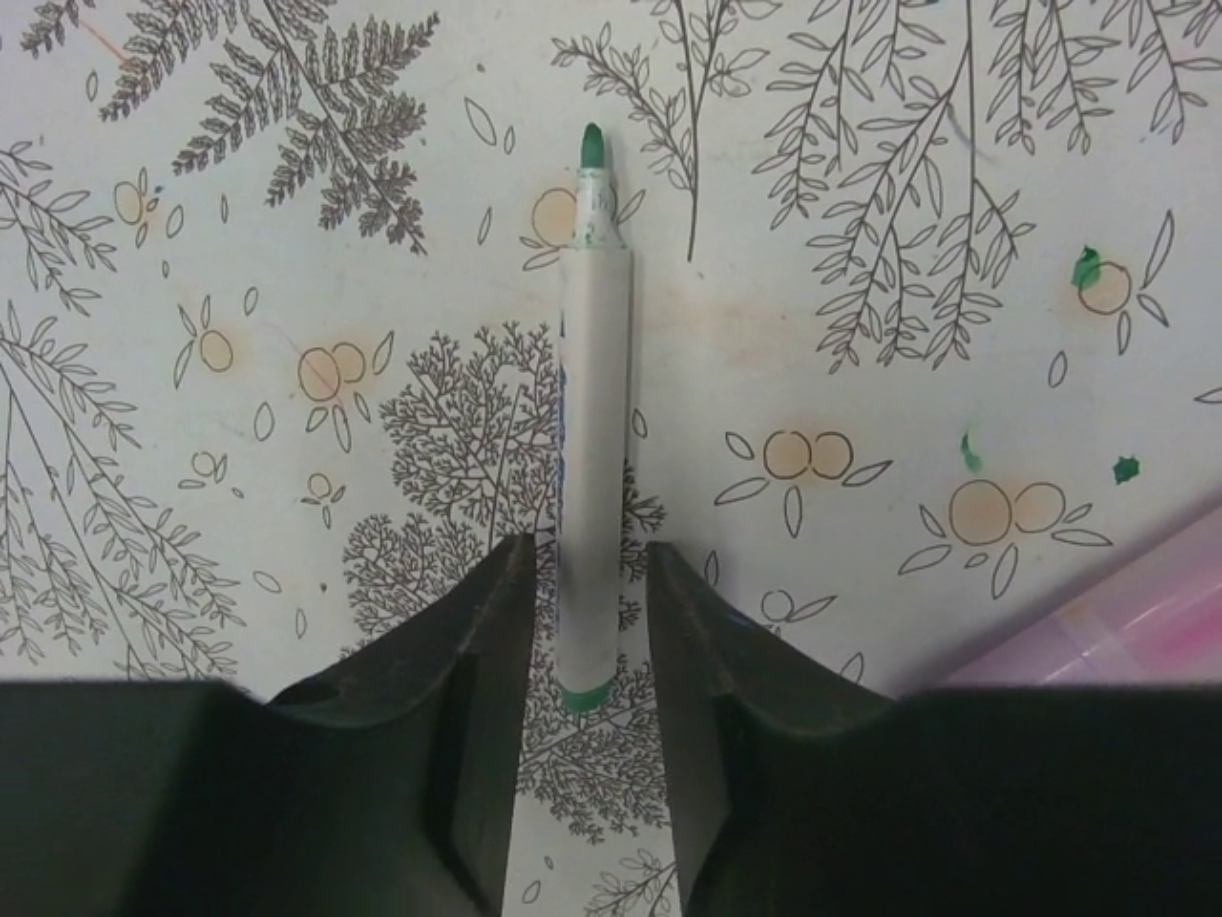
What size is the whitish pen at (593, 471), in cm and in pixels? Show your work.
Actual size ≈ 11.5 cm
Edge pixels: (589, 710), (600, 129)
Apparent size = √((600 - 589)² + (710 - 129)²) = 581 px
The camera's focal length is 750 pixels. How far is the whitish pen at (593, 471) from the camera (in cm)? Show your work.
Depth = focal length × actual size / apparent size = 750 × 11.5 / 581 = 14.8 cm
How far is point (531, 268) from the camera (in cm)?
14.0
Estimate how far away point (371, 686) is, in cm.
7.6
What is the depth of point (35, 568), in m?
0.186
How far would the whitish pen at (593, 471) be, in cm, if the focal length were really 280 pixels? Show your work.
Depth = focal length × actual size / apparent size = 280 × 11.5 / 581 = 5.5 cm
